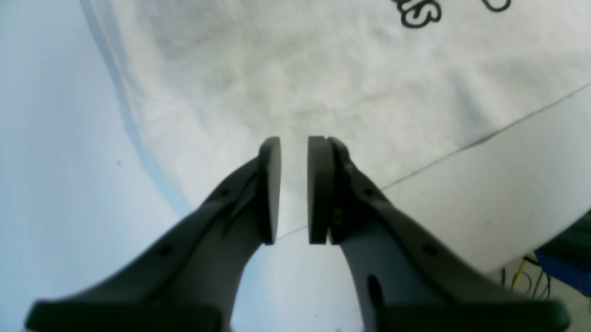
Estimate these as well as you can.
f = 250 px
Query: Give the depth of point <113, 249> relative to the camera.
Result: 8.2 inches
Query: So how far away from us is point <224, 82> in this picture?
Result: 7.6 inches
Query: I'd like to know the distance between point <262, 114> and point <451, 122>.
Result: 5.2 inches
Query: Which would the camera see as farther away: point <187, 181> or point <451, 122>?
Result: point <187, 181>
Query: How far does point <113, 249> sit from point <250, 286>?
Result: 4.9 inches
